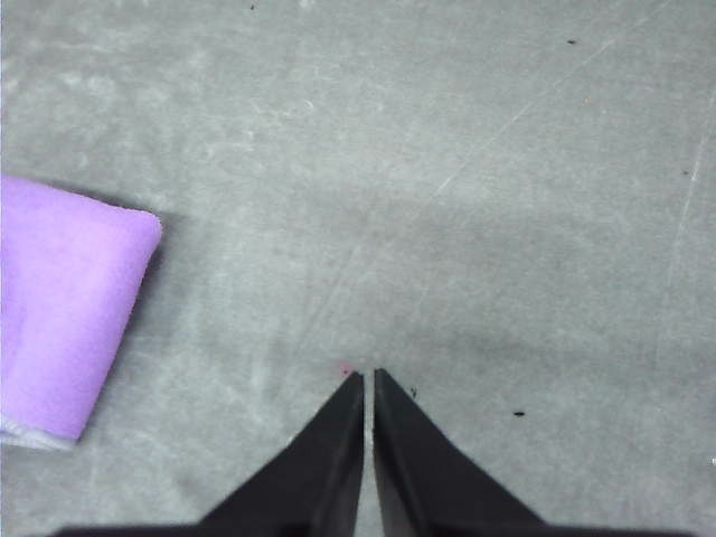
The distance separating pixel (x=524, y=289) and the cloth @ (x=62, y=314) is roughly 0.24 metres.
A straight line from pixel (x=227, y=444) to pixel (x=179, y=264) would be 0.11 metres long.
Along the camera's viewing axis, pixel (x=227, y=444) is 0.26 metres out.
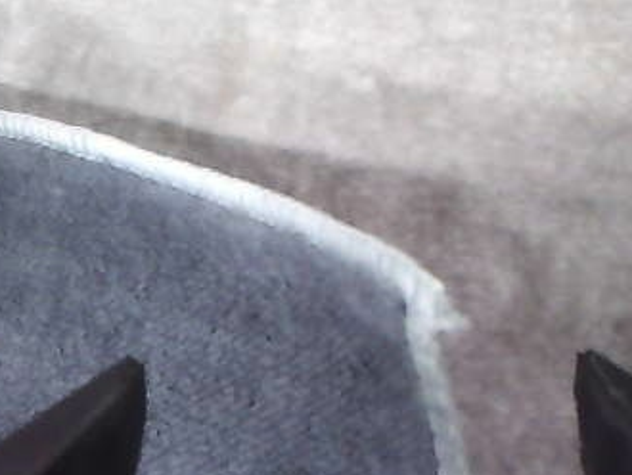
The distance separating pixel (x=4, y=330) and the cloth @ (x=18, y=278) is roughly 0.01 metres.
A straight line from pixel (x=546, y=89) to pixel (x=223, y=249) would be 0.07 metres long.
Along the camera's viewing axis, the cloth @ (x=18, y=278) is 0.20 metres out.
